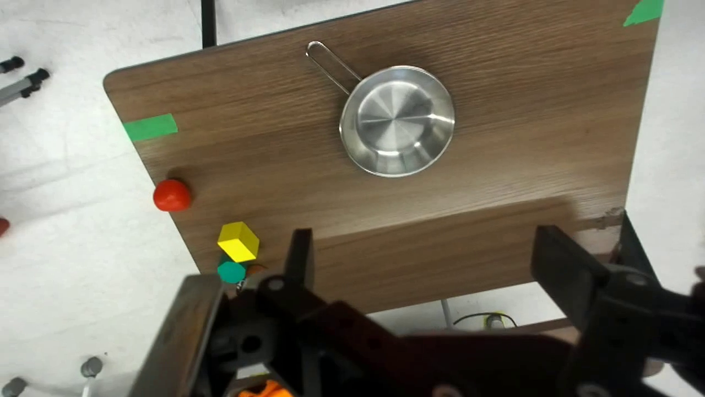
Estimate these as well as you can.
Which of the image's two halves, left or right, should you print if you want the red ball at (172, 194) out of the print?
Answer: Right
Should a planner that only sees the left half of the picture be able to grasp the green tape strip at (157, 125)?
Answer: Yes
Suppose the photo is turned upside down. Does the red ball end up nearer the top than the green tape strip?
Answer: Yes
